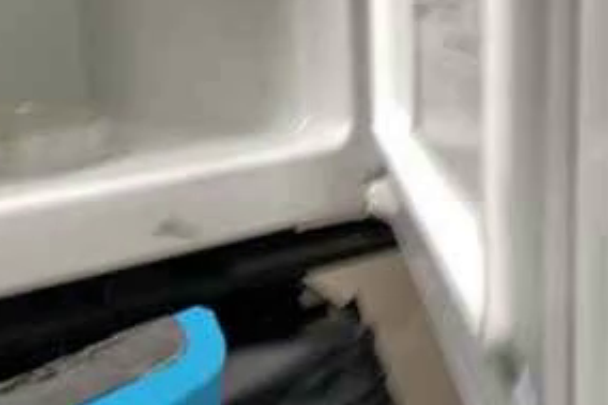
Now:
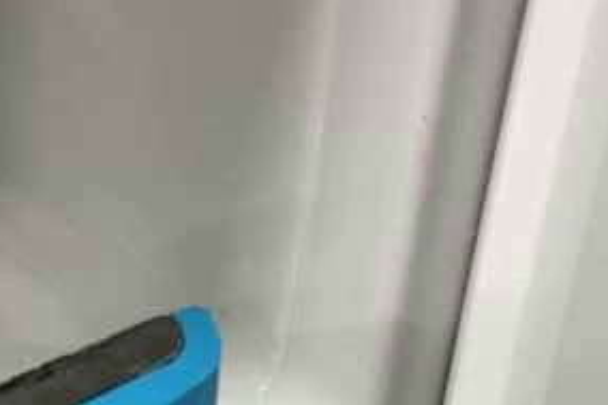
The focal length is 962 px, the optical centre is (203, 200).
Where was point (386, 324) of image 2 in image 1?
[347, 74]
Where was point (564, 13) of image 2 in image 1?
out of view
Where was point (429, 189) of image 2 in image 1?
[352, 5]
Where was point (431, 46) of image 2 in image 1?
out of view
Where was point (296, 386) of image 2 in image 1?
[313, 124]
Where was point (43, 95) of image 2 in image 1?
[147, 39]
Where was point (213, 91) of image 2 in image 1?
out of view
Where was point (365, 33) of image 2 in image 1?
out of view
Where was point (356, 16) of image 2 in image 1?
out of view
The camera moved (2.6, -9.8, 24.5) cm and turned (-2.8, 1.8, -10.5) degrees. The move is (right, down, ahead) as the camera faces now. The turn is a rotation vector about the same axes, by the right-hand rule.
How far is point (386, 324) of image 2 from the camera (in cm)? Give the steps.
Same point in image 1: (347, 74)
Lens distortion: small
Corrected for the turn = (347, 74) rotated by (2.8, -1.8, 10.5) degrees = (342, 53)
Disparity in y = 53 - 324 = -271 px
Pixels from centre = 53 - 200 = -147 px
Depth = (focal length * move down - pixels from centre * move ahead) / disparity = (962 * (-9.8) - (-147) * 24.5) / (-271) = (-9427.6 - (-3601.5)) / (-271) = -5826.1 / (-271) = 21.5 cm
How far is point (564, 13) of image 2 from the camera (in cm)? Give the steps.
Same point in image 1: out of view, so can't triangulate
Estimated depth: about 16.3 cm
